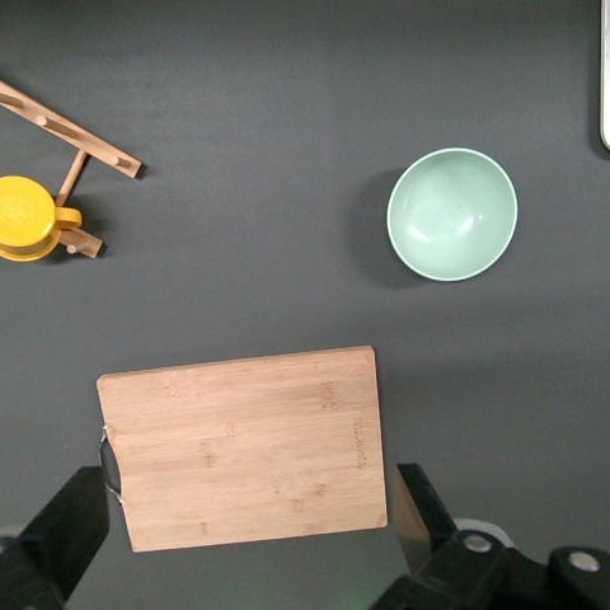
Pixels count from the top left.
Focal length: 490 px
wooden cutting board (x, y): (x=244, y=445)
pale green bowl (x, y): (x=451, y=214)
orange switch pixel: No orange switch in view.
